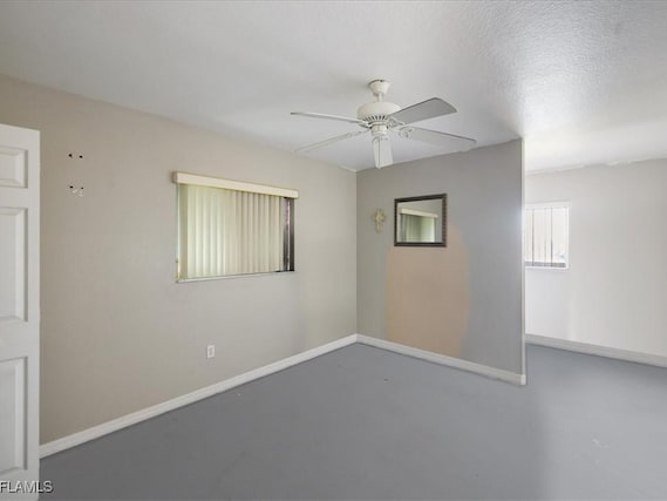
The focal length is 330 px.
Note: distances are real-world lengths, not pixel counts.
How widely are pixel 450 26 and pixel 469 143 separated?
3.26 feet

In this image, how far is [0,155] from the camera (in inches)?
68.4

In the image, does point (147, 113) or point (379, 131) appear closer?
point (379, 131)

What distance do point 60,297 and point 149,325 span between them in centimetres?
61

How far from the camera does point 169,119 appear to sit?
9.08 feet

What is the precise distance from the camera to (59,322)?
2.26 meters

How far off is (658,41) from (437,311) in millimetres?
2853

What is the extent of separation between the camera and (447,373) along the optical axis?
3.42 metres

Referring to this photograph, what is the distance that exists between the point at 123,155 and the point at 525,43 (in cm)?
272

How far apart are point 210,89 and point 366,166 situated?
7.95ft

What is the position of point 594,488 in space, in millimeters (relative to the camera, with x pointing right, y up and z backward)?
(1436, -1303, -1741)

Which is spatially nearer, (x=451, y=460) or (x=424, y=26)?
(x=424, y=26)

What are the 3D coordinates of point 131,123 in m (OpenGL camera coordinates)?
(-1.53, 0.96, -2.57)

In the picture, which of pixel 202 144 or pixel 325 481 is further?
pixel 202 144

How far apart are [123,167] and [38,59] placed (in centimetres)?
78

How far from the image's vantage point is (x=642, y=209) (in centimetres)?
360

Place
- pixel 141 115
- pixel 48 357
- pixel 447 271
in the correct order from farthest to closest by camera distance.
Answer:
pixel 447 271, pixel 141 115, pixel 48 357

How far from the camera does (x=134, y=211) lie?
2.59 metres

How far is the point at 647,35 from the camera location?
4.99 feet

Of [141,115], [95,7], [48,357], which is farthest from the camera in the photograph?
[141,115]

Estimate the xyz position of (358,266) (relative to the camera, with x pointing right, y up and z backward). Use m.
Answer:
(0.36, -0.23, -4.59)

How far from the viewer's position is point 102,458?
7.04ft

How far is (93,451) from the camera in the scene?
222 cm
